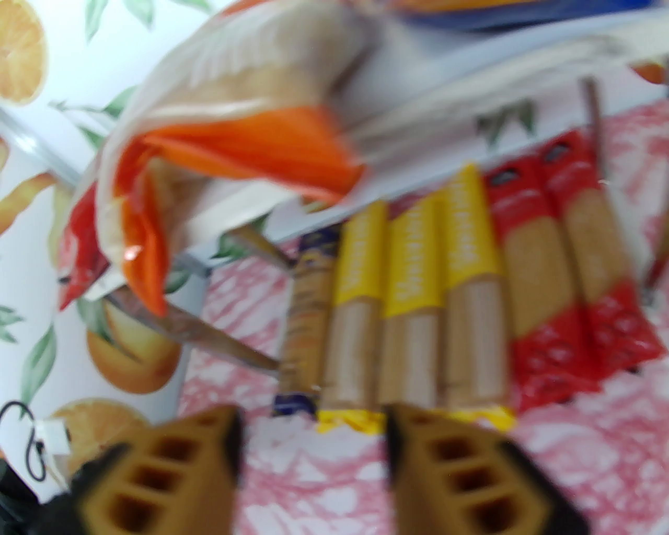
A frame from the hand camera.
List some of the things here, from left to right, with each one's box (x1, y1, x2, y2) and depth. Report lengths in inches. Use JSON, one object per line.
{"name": "orange and white plastic bag", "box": [95, 0, 365, 315], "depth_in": 2.9}
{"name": "blue spaghetti package", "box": [273, 225, 340, 417], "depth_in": 15.8}
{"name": "yellow spaghetti package", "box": [319, 201, 387, 431], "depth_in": 13.0}
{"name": "yellow spaghetti package", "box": [377, 194, 442, 409], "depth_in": 12.4}
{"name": "yellow spaghetti package", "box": [441, 165, 510, 413], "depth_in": 10.3}
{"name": "red spaghetti package", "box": [486, 156, 597, 412], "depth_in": 8.5}

